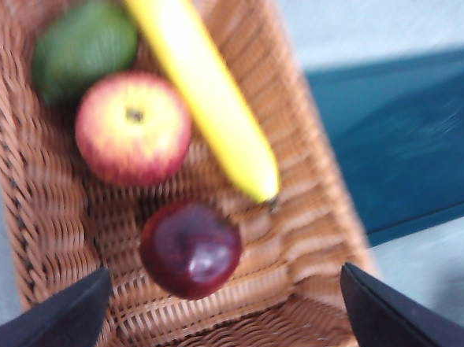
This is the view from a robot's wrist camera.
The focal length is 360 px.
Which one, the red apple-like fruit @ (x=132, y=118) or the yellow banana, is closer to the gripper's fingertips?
the red apple-like fruit

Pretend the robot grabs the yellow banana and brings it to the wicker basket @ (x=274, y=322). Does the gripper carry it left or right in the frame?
right

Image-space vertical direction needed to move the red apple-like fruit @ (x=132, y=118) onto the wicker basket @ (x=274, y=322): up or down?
down

